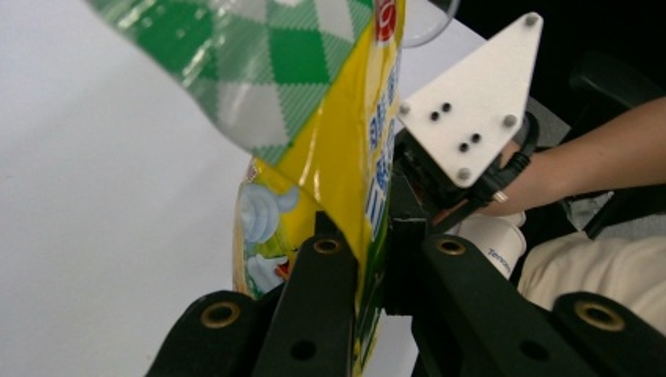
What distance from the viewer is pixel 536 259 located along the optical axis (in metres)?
0.410

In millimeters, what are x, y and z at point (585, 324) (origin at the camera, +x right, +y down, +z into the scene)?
(41, 22, 55)

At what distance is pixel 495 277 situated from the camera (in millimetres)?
65

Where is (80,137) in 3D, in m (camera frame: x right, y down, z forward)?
(-0.208, -0.042, 0.278)

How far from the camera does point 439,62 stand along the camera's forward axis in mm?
466

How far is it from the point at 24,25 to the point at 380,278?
397 mm

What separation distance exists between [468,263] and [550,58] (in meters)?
1.364

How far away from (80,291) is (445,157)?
0.256 meters

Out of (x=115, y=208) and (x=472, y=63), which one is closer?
(x=472, y=63)

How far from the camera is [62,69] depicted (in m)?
0.297

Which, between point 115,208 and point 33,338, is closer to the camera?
point 33,338

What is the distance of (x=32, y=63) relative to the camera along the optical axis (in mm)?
291

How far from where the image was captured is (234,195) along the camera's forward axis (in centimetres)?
30.0

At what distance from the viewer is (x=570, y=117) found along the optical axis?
1296mm

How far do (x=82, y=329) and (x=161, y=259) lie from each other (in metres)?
0.063

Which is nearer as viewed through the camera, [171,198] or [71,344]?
[71,344]

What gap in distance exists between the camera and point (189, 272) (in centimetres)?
26.3
